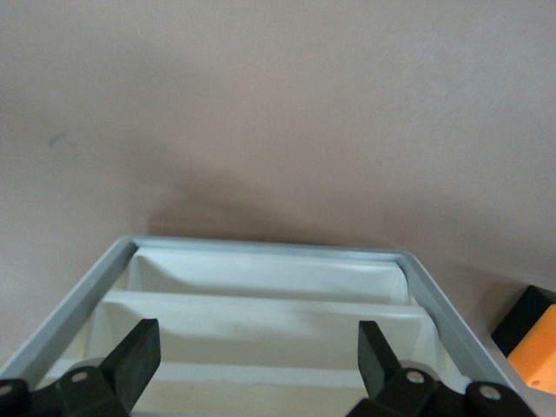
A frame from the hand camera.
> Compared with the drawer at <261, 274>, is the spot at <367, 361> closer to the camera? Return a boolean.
True
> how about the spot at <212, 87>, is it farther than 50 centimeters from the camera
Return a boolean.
False
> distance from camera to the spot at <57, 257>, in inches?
13.6
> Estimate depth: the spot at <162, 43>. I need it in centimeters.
26.6
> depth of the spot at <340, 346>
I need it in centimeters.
26.2
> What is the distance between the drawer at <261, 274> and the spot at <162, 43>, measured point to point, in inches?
8.4
